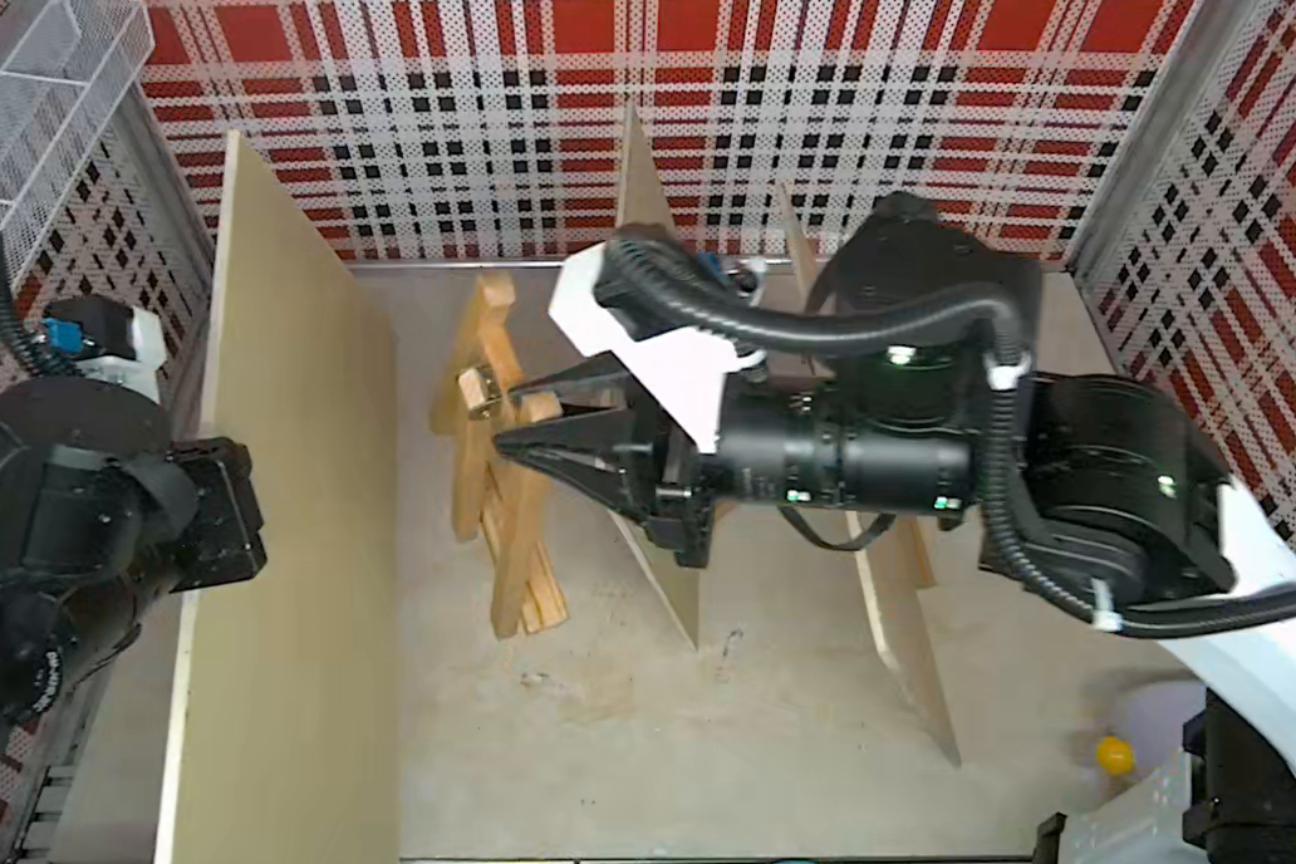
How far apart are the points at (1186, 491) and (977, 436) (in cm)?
7.9
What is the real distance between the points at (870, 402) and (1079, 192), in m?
1.022
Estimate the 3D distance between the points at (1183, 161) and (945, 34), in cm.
32.2
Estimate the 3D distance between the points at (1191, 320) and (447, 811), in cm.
95.2
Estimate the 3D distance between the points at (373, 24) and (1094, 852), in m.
0.980
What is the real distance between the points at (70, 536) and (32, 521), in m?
0.014
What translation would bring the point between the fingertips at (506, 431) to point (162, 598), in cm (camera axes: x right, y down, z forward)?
-15.8, 7.7, -1.2
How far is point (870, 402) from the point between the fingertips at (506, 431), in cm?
17.9
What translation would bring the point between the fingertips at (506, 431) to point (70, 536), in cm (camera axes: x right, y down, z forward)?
-14.2, 2.8, -11.2
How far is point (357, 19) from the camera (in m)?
0.999
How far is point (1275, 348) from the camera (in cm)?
92.1
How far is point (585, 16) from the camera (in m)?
1.007
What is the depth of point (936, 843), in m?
0.803
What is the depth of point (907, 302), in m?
0.311
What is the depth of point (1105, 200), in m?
1.172
